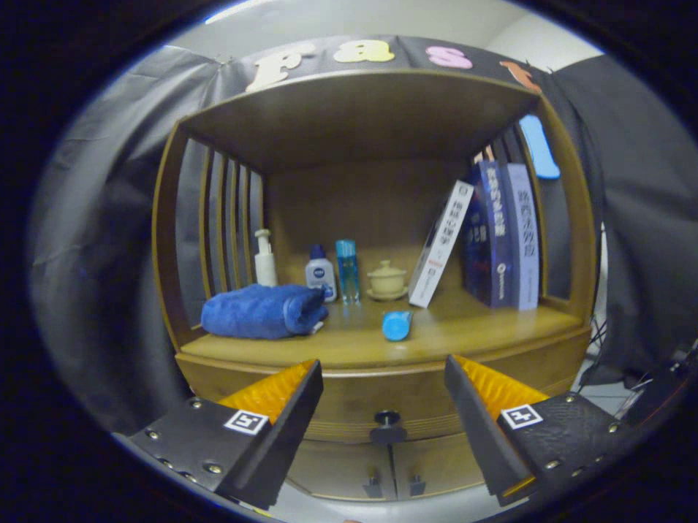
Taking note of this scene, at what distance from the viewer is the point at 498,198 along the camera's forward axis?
309 millimetres

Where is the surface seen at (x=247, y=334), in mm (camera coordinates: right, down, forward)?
(-140, 109, 290)

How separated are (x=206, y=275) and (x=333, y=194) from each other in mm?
361

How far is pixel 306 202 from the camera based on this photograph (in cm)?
57.1

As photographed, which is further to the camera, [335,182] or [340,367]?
[335,182]

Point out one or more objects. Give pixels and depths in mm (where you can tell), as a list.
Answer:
- clear blue bottle (348,270)
- white pump bottle (266,259): 487 mm
- small blue cylinder (395,323): 259 mm
- dark round knob (387,418): 190 mm
- small lidded ceramic cup (387,280): 459 mm
- folded blue towel (264,310): 287 mm

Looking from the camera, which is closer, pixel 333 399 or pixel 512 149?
pixel 333 399

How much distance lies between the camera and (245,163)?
0.47m

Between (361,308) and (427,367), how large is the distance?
0.773 feet

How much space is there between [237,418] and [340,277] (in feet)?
1.43

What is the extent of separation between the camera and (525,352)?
0.18 meters

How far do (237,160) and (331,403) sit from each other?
0.53 meters

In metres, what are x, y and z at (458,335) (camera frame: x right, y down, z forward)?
(0.125, 0.099, 0.244)

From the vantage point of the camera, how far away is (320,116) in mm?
329

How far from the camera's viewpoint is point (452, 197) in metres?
0.37

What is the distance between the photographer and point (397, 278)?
460 millimetres

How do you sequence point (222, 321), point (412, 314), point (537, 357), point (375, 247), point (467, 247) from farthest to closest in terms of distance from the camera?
point (375, 247), point (467, 247), point (412, 314), point (222, 321), point (537, 357)

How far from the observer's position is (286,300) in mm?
301
